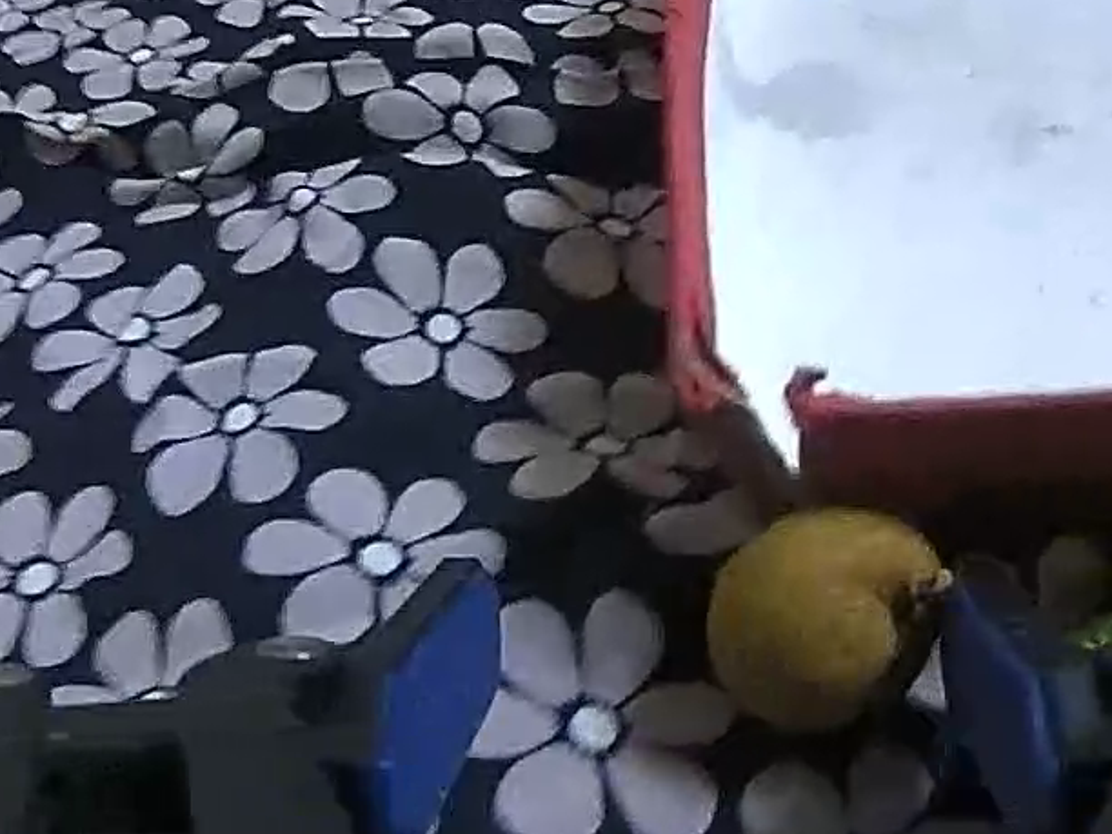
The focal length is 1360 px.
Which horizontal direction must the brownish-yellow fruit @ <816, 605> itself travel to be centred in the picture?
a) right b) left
b) left
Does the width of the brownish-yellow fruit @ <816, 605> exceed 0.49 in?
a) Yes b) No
a) Yes
